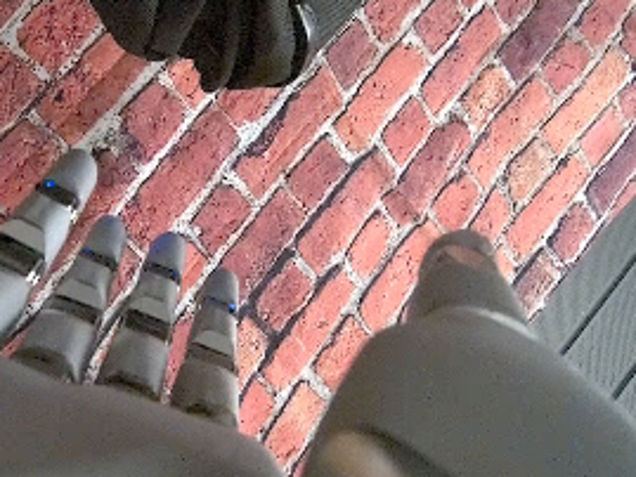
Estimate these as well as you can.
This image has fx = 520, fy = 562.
the spot at pixel [299, 249] depth (from camera) - 72.4cm
the spot at pixel [622, 357] distance from viewpoint - 175.9cm
Distance (the spot at pixel [622, 357], the spot at pixel [273, 64]) - 177.3cm
